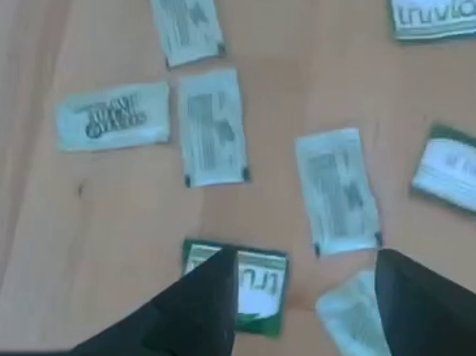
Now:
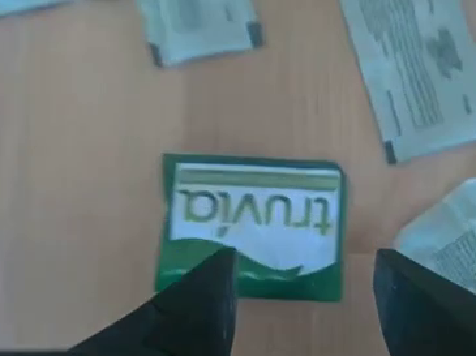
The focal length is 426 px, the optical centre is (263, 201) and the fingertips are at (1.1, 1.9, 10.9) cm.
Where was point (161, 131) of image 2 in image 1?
[185, 225]
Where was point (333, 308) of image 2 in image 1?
[274, 342]
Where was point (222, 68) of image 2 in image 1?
[225, 192]
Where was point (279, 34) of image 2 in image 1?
[259, 175]
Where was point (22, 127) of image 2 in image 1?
[106, 214]
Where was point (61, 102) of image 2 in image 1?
[130, 202]
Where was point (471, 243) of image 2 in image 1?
[361, 309]
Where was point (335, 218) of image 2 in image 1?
[281, 286]
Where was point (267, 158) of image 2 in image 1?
[245, 246]
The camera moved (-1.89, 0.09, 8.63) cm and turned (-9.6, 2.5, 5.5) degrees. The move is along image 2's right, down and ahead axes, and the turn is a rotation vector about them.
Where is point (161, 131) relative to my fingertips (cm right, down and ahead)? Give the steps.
Match in image 1: (185, 225)
Lens distortion: small
Without the rotation = (185, 225) rotated by (9.6, -2.5, -5.5) degrees = (165, 162)
Disparity in y = 162 - 131 = 31 px
Pixels from centre = 162 - 201 = -39 px
Depth = (focal length × move down - pixels from centre × move ahead) / disparity = (426 × 0.09 - (-39) × 8.63) / 31 = (38.34 - (-336.57)) / 31 = 374.91 / 31 = 12.1 cm
Right of the camera = (x - centre x) × depth / focal length = (161 - 263) × 12.1 / 426 = -2.9 cm
Down from the camera = (y - centre y) × depth / focal length = (131 - 201) × 12.1 / 426 = -2.0 cm
Offset = (right, down, depth) - fingertips = (-2.9, -2.0, 12.1) - (1.1, 1.9, 10.9) = (-4.0, -3.9, 1.2) cm
Would closing now pinch that exact spot? no
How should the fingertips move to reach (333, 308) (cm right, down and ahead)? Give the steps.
Match in image 1: (274, 342)
Lens distortion: small
Without the rotation = (274, 342) rotated by (9.6, -2.5, -5.5) degrees = (265, 266)
Disparity in x = 265 - 333 = -68 px
Pixels from centre = 265 - 263 = 2 px
Depth = (focal length × move right - pixels from centre × move ahead) / disparity = (426 × (-1.89) - 2 × 8.63) / (-68) = (-805.14 - 17.26) / (-68) = -822.4 / (-68) = 12.1 cm
Right of the camera = (x - centre x) × depth / focal length = (333 - 263) × 12.1 / 426 = 2.0 cm
Down from the camera = (y - centre y) × depth / focal length = (308 - 201) × 12.1 / 426 = 3.0 cm
Offset = (right, down, depth) - fingertips = (2.0, 3.0, 12.1) - (1.1, 1.9, 10.9) = (0.9, 1.1, 1.2) cm
Would closing now pinch that exact spot? maybe
